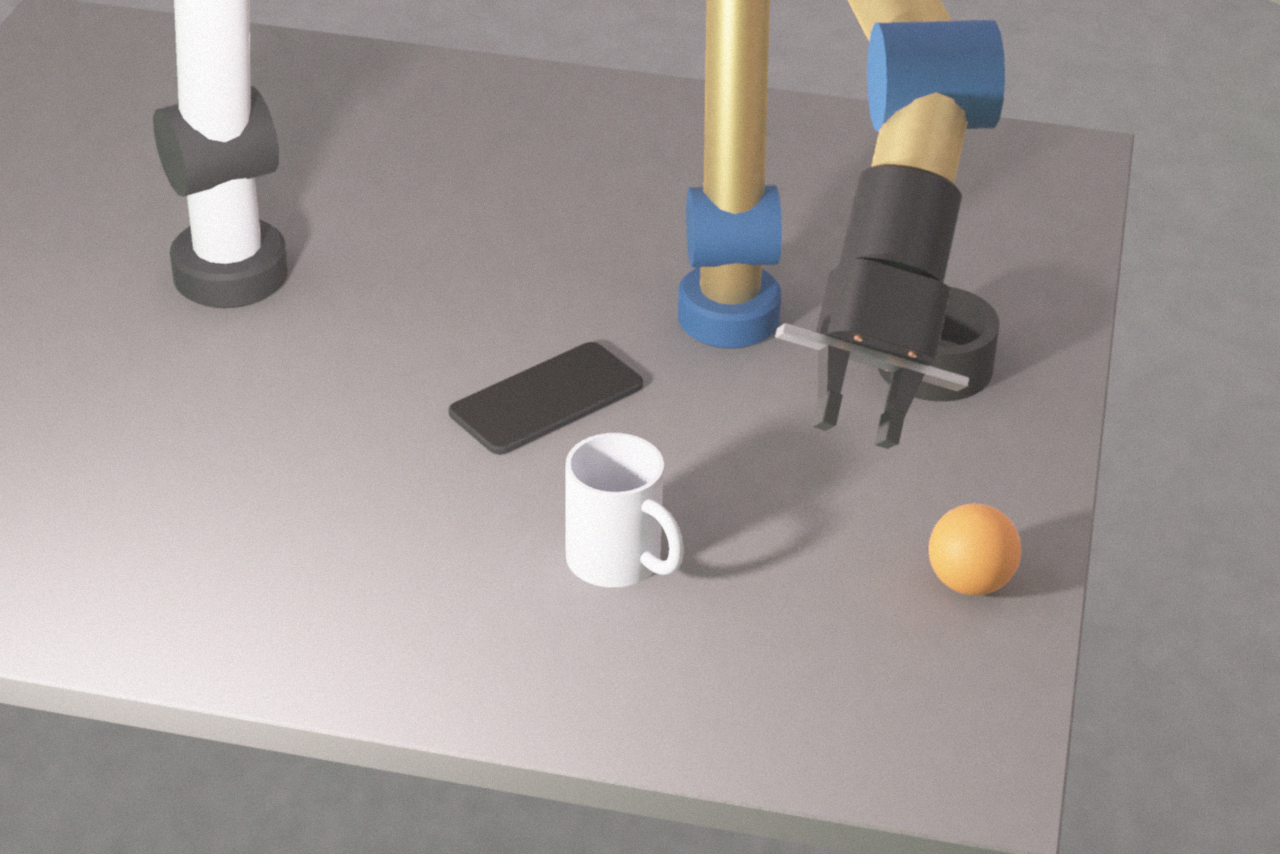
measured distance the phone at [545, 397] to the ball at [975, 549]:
1.3 feet.
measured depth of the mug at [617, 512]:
5.6 feet.
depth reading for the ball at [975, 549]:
5.6 feet.
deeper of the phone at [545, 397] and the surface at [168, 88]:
The surface at [168, 88].
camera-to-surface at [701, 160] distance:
7.2 feet.
